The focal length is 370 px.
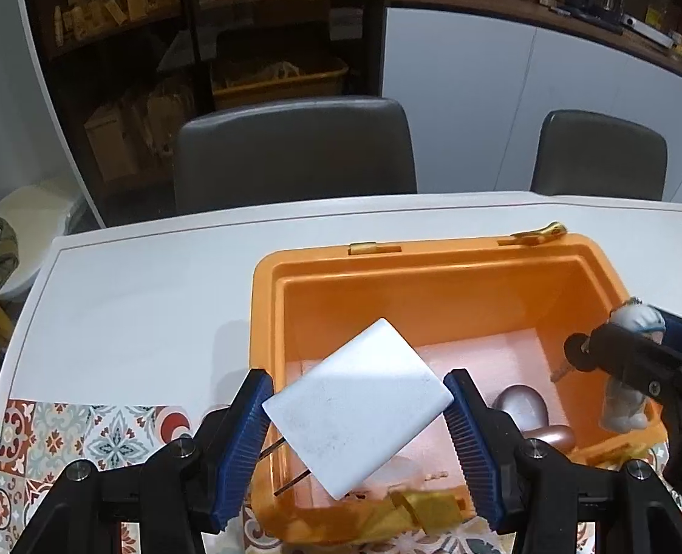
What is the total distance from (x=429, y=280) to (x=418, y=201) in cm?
28.2

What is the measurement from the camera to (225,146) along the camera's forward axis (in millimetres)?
521

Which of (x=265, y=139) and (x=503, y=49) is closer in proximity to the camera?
(x=265, y=139)

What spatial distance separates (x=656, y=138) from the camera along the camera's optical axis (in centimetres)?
52.3

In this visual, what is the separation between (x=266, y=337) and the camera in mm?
228

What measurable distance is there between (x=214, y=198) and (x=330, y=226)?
0.196 m

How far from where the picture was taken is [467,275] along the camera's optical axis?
288mm

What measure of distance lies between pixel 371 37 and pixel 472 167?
470 mm

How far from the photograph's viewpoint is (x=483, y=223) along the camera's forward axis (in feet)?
1.686

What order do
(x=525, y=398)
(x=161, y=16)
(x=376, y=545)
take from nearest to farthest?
(x=376, y=545), (x=525, y=398), (x=161, y=16)

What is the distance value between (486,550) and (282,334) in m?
0.260

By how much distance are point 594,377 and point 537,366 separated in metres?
0.079

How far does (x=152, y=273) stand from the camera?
1.500 ft

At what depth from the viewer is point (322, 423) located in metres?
0.097

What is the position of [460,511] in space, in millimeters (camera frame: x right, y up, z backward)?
(60, -119, -156)

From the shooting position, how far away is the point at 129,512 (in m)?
0.061

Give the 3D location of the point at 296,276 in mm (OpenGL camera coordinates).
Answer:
(-33, 0, -275)

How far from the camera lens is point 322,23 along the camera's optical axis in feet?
3.384

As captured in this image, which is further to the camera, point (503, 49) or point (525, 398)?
point (503, 49)

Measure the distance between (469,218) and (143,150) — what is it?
3.166 ft

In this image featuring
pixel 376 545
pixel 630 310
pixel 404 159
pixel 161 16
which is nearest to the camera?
pixel 630 310

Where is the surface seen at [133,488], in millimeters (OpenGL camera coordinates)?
(-48, -48, -65)
